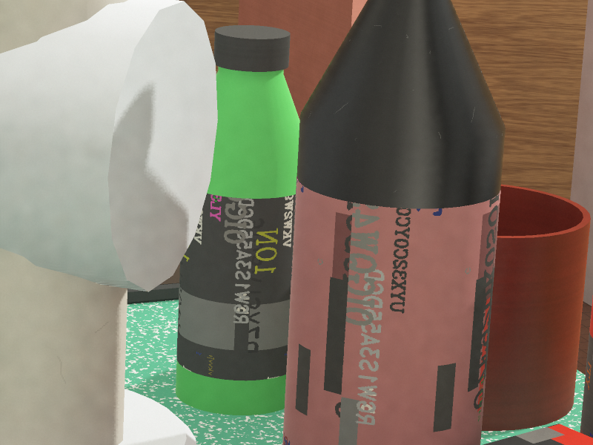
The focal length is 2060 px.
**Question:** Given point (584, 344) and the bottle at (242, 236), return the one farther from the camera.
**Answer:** point (584, 344)

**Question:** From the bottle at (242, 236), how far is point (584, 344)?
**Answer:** 7.1 feet

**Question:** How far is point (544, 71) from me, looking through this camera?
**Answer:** 11.6 feet

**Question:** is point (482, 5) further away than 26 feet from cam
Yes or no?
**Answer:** no

